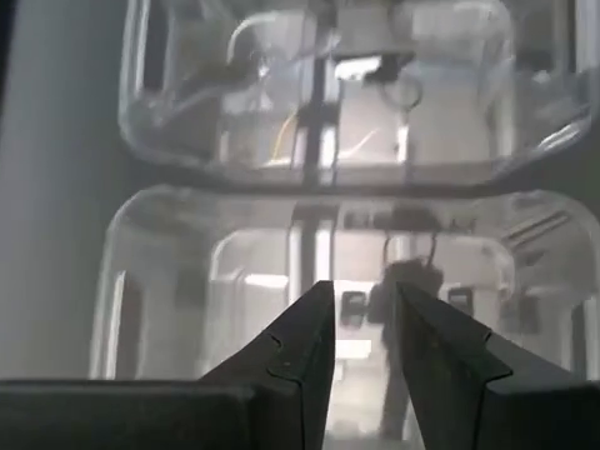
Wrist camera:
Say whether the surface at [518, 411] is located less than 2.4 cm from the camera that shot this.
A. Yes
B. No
B
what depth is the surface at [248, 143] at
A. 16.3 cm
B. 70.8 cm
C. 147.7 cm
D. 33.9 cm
D
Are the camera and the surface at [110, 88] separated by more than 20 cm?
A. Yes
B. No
A
